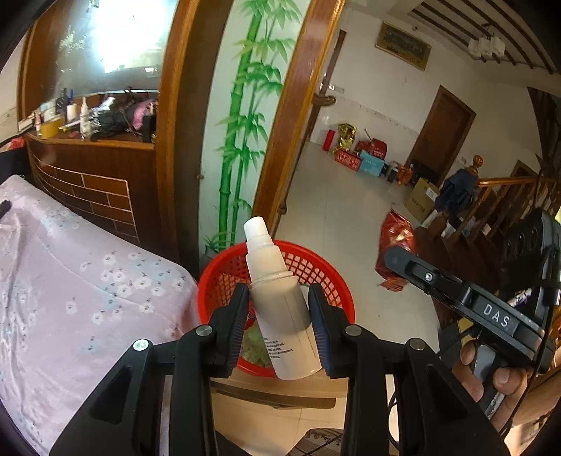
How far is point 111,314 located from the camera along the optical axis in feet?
0.67

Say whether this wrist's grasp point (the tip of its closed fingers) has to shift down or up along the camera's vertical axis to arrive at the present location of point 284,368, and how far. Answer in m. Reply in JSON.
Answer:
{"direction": "down", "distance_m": 0.039}

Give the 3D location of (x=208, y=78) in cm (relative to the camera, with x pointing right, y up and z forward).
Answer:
(-16.5, 36.2, 38.6)

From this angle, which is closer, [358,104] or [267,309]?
[267,309]

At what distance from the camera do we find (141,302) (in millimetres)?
233

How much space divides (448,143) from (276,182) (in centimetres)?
450.2

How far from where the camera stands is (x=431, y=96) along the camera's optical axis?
2.62m

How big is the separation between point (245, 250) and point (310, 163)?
295.8 cm

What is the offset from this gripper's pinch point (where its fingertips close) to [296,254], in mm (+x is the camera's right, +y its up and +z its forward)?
(27, 1, 215)

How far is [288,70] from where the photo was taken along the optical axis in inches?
10.55

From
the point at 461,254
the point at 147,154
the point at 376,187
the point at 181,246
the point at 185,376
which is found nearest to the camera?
the point at 185,376

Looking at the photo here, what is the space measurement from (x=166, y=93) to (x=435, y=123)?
14.570ft

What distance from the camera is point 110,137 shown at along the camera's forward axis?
376mm

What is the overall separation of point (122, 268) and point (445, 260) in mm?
2635

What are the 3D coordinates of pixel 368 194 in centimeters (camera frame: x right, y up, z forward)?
(124.4, 54.1, 279.8)

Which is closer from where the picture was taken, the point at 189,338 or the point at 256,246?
the point at 189,338

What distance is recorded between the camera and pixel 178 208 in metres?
0.53

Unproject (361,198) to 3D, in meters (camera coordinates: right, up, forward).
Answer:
(1.067, 0.458, 2.636)

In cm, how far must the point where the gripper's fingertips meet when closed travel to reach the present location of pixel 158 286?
21.5

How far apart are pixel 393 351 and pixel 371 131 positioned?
424.0 centimetres

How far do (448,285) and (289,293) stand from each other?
107 mm

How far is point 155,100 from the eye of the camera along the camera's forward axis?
40.3 cm

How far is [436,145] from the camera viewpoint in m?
3.12

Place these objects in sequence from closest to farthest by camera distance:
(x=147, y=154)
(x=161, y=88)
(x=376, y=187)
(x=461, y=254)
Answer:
(x=161, y=88), (x=147, y=154), (x=461, y=254), (x=376, y=187)

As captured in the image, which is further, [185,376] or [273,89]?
[273,89]

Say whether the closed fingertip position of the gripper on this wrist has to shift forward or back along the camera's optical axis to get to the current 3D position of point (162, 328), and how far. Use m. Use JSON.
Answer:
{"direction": "forward", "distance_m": 0.093}

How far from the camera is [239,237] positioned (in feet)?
2.30
